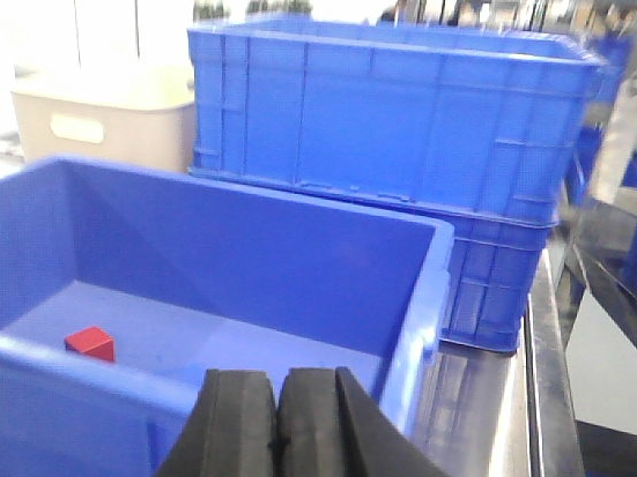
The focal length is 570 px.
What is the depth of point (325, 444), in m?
0.093
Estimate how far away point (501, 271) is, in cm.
62.5
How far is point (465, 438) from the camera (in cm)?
53.4
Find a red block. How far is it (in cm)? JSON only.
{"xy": [89, 341], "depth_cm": 57.2}
